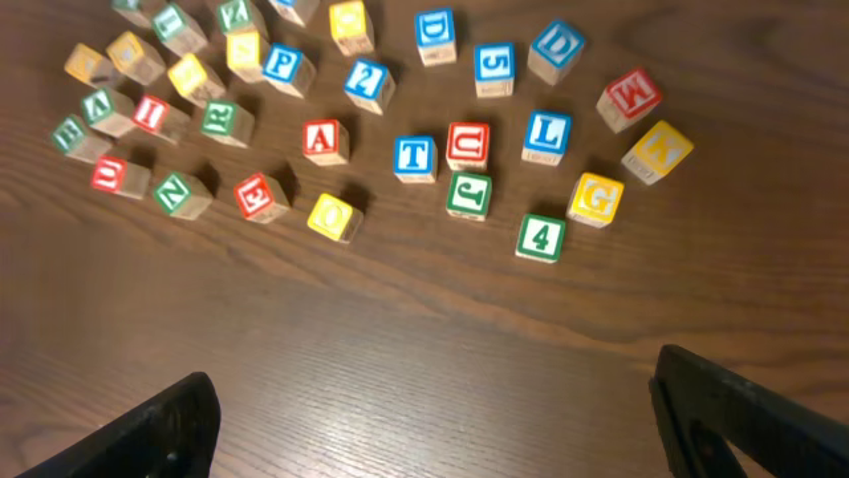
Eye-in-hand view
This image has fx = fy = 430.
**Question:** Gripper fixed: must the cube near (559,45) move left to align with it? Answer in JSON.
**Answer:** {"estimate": true}

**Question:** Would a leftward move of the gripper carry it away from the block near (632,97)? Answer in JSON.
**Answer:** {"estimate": true}

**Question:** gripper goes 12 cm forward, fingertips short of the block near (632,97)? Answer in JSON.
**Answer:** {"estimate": true}

